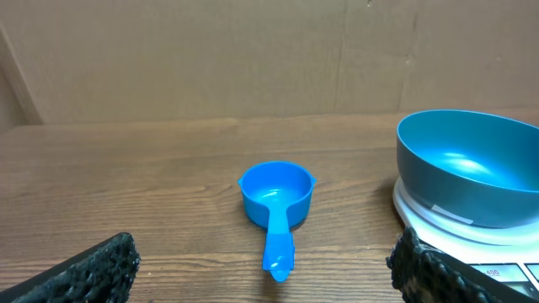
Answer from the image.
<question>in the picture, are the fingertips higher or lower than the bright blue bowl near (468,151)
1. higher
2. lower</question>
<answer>2.</answer>
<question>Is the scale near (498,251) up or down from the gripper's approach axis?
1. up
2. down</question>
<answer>2.</answer>
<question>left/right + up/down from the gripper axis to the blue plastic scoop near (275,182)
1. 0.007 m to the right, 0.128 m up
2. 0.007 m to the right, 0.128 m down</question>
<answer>2.</answer>
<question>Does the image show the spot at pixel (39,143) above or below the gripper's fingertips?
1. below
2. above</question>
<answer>2.</answer>
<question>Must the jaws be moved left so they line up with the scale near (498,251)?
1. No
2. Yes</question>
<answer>1.</answer>
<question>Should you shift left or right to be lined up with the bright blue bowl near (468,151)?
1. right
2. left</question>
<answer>1.</answer>
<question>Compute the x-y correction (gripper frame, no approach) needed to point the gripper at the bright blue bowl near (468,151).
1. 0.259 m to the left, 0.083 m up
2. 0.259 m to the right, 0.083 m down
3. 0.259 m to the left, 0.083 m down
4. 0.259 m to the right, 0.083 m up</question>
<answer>2.</answer>
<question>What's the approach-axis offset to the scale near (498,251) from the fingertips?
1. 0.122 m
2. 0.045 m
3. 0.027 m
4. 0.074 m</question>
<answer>1.</answer>
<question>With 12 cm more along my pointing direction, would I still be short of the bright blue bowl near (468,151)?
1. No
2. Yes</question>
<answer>2.</answer>
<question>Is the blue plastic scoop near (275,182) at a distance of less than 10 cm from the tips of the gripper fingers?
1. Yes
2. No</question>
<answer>2.</answer>
